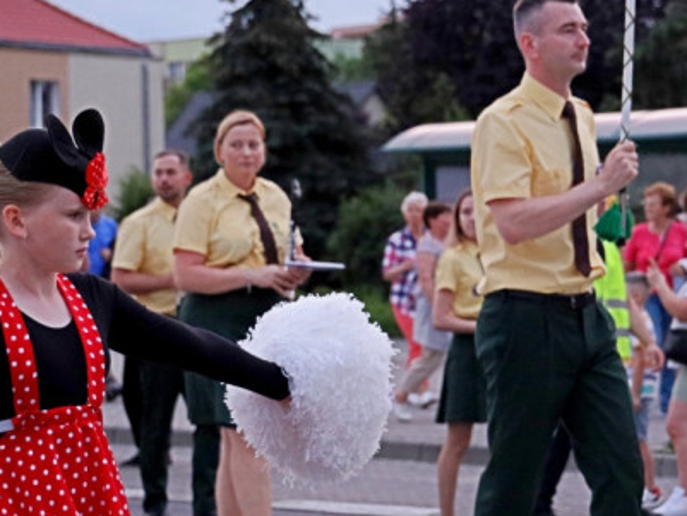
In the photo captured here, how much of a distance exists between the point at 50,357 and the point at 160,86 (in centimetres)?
5967

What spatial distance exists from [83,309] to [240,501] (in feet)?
14.0

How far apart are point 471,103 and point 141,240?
34.4 meters

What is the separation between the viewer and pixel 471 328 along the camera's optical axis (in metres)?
10.00

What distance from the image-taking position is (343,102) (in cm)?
4672

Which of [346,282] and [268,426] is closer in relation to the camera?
[268,426]

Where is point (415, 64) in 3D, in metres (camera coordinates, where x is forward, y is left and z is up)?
(45.77, -1.55, 4.17)

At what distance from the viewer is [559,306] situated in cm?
649

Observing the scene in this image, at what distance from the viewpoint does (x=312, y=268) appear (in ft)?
28.5

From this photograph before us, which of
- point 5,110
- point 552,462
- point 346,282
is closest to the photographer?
point 552,462

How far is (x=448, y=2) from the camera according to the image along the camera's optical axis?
148 ft

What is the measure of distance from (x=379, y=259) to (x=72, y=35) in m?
26.1

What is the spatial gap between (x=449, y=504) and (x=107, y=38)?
51276 millimetres

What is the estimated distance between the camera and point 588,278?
6.56 meters

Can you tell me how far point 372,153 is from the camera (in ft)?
157

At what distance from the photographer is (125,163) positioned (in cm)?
6111

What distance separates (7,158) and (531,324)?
2.75 meters

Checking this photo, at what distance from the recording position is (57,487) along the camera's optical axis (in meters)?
3.90

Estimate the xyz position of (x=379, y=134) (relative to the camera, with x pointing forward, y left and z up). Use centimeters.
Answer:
(4817, -82, 280)

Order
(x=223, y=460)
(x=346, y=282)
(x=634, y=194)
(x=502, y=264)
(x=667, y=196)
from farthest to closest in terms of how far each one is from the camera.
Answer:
(x=346, y=282) > (x=634, y=194) > (x=667, y=196) > (x=223, y=460) > (x=502, y=264)

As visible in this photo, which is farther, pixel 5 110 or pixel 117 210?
pixel 5 110

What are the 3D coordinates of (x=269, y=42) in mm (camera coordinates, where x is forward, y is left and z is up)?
(46427, 1602, 4706)

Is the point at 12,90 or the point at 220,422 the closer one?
the point at 220,422
